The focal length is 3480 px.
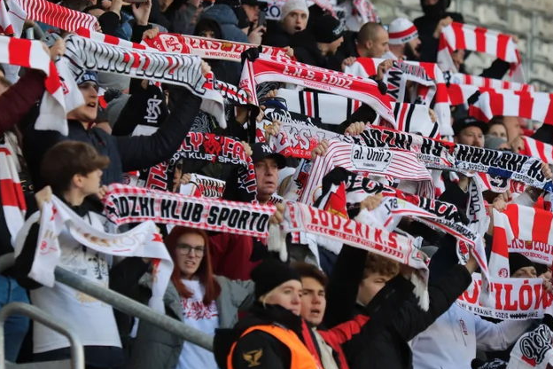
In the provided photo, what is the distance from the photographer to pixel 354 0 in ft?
82.7

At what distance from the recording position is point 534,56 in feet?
99.5

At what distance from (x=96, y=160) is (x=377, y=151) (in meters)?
4.35

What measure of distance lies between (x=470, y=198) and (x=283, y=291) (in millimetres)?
5993

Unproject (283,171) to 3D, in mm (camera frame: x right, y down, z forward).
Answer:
(31, -60, 16328)

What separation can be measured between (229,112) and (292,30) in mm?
4879

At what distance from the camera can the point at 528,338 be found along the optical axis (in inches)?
498

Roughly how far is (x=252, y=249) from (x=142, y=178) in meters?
1.34

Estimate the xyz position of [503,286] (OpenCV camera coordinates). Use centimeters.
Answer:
(94, 42, 1443)

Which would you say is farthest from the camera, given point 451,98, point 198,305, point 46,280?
point 451,98

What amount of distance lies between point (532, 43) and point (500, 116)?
9559 millimetres

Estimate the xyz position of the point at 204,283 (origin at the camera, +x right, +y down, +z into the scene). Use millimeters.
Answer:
(-266, 364, 12822)

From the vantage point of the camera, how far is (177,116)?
14.0m

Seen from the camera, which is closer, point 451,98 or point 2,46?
point 2,46

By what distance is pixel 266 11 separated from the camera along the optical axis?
74.6 feet

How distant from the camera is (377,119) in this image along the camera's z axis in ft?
59.5

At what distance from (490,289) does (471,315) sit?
0.13 meters

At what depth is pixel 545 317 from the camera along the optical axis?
1461cm

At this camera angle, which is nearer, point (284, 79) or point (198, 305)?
point (198, 305)

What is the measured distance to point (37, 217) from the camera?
11117mm

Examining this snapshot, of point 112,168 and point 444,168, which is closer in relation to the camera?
point 112,168

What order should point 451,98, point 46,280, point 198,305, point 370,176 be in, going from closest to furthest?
point 46,280 < point 198,305 < point 370,176 < point 451,98

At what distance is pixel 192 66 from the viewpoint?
14.2 metres
